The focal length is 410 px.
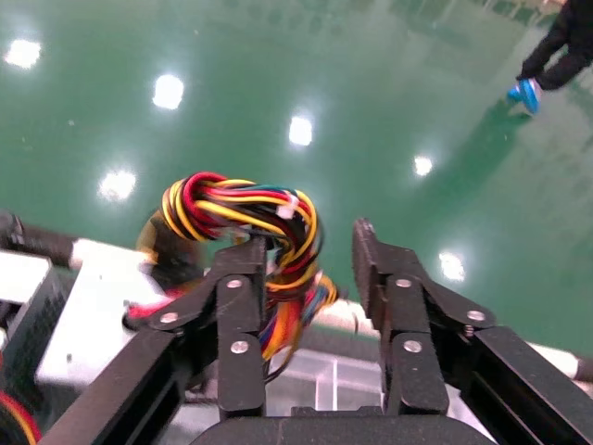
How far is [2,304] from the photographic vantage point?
0.223 m

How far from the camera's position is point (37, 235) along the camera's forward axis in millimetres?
332

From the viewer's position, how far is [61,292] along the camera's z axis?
26.7 cm

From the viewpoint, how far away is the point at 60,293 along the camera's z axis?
0.265 meters

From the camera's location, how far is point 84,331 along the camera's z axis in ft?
0.757

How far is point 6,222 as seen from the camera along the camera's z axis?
1.053 feet

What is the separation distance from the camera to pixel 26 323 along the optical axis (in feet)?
0.738

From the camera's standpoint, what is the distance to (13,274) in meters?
0.234

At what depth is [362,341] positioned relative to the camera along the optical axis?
1.296ft
